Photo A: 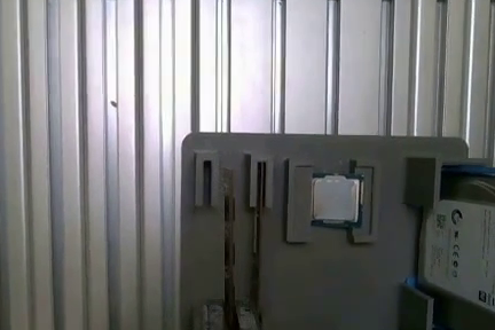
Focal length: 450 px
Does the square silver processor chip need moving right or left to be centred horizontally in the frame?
left
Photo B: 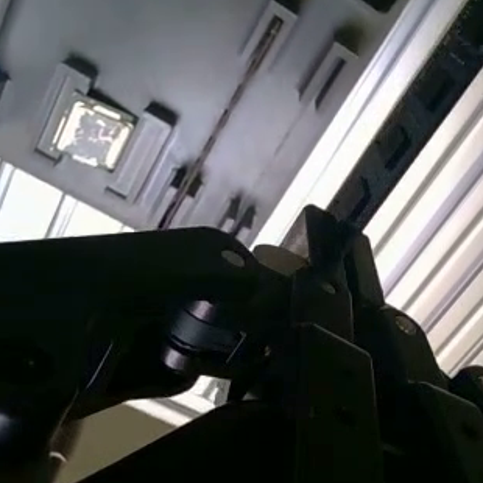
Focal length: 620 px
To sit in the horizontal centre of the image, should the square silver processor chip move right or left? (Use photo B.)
right
